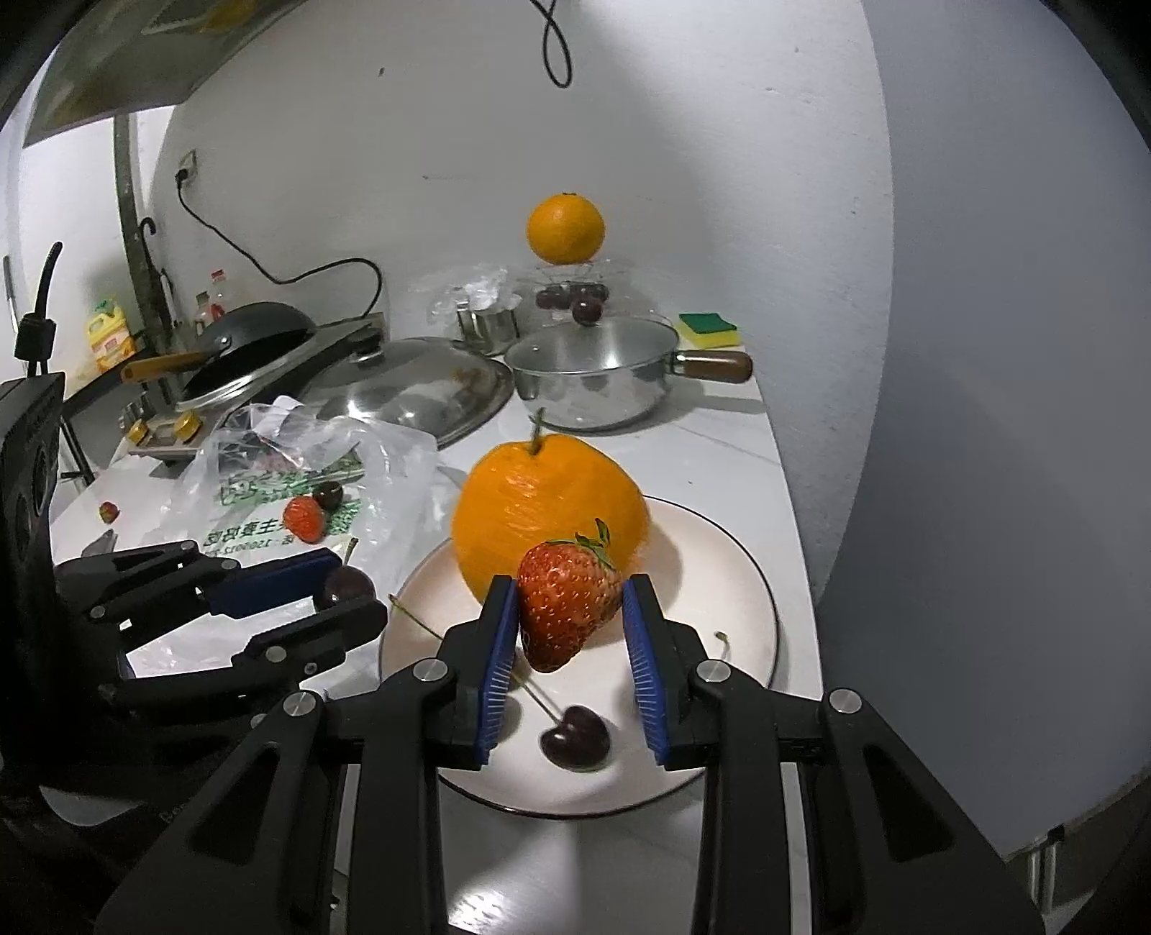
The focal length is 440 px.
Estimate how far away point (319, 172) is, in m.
0.59
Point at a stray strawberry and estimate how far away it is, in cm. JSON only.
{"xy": [306, 517], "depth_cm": 30.5}
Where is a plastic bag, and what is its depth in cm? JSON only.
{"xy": [273, 452], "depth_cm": 37.1}
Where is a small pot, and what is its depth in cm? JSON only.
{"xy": [597, 377], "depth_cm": 34.9}
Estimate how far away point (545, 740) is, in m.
0.15
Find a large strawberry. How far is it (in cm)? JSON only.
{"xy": [569, 582], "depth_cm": 11.4}
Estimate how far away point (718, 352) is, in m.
0.36
